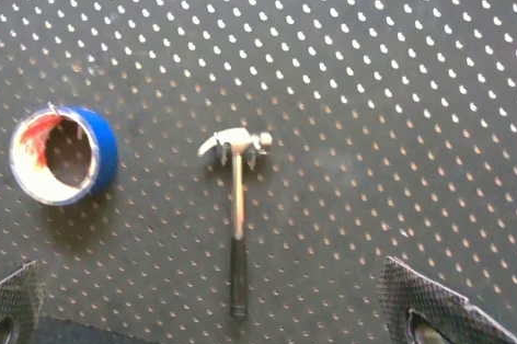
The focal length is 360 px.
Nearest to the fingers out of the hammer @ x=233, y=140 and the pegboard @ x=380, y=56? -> the hammer
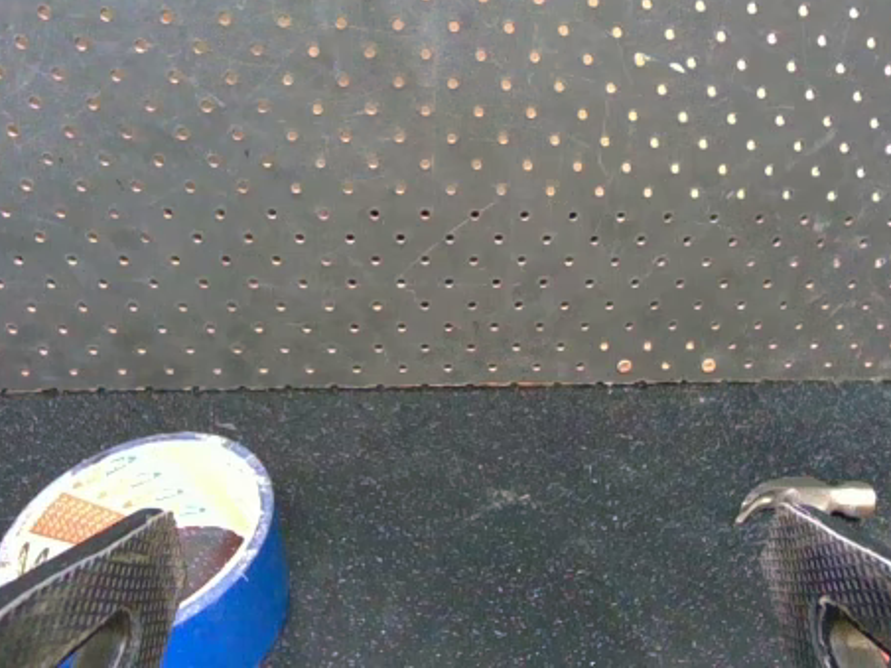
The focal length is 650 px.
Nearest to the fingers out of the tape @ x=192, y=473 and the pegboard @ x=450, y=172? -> the tape
